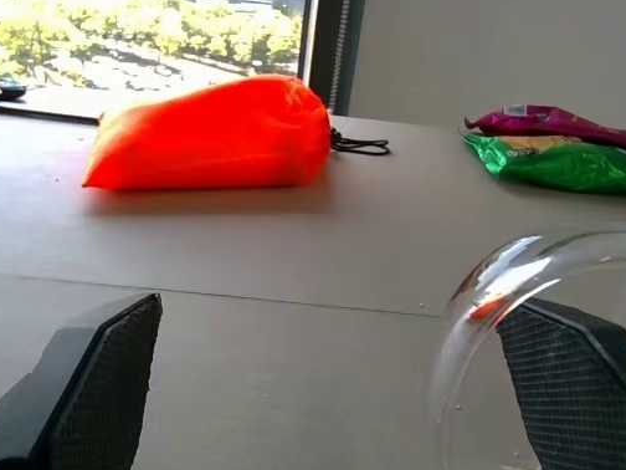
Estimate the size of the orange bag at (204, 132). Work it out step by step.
Real size ≈ 15.1 cm
Edge pixels: (97, 135), (329, 129)
Size in the image = √((329 - 97)² + (135 - 129)²) = 232 px
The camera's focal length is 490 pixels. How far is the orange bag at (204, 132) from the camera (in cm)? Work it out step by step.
Distance from the camera = focal length × real size / size in the image = 490 × 15.1 / 232 = 31.9 cm
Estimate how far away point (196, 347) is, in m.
0.175
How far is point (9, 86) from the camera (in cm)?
47.9
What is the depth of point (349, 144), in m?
0.447
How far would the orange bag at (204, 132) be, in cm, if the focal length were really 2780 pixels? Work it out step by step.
Distance from the camera = focal length × real size / size in the image = 2780 × 15.1 / 232 = 180.9 cm
